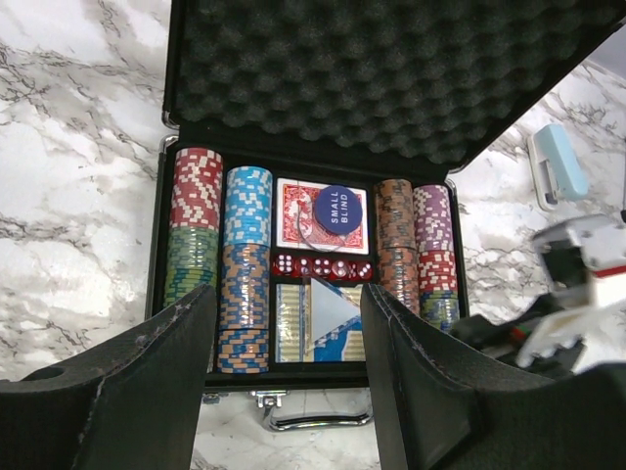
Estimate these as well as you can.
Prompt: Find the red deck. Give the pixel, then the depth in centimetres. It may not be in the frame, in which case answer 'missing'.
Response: x=298, y=216, 39 centimeters

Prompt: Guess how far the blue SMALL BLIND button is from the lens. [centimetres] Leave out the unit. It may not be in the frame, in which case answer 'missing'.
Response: 40

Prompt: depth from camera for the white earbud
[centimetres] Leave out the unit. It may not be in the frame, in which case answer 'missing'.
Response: missing

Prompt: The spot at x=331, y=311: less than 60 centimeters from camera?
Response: yes

